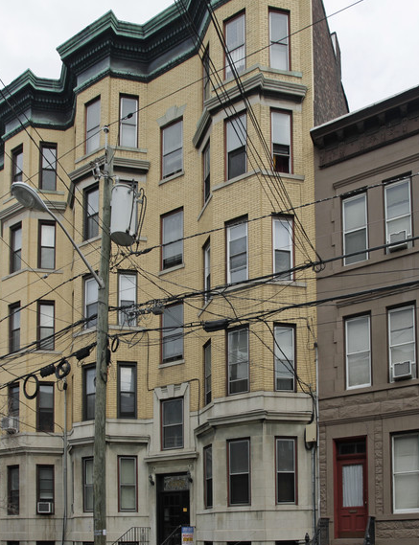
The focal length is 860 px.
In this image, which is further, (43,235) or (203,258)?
(43,235)

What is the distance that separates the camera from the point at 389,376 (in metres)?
21.9

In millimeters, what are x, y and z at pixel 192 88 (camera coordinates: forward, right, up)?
(28966, -585, 6238)

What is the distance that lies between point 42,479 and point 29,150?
40.8 ft

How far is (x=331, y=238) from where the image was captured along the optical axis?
2386cm

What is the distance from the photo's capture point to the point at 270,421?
22.9 meters

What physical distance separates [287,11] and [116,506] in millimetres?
16406

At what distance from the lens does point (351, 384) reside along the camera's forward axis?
22890mm

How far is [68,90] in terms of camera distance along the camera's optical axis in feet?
109

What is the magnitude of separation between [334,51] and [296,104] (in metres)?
8.38

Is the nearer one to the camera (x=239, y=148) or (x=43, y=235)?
(x=239, y=148)

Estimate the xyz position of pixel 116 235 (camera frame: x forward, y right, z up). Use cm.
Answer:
(1900, -206, 83)

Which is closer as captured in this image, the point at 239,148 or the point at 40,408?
the point at 239,148

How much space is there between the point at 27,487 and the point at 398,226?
52.9 ft

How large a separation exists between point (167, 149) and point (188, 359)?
24.6ft

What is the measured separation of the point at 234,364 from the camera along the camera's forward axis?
2411 centimetres

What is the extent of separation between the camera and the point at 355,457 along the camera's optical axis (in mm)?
22468

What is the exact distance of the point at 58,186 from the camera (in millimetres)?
33329

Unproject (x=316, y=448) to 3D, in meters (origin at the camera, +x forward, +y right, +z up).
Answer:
(22.96, 2.87, -4.71)

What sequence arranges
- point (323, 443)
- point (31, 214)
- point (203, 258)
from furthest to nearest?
point (31, 214) > point (203, 258) > point (323, 443)

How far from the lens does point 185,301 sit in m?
27.6

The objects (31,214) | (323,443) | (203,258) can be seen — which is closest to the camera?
(323,443)

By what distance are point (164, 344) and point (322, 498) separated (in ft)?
26.9
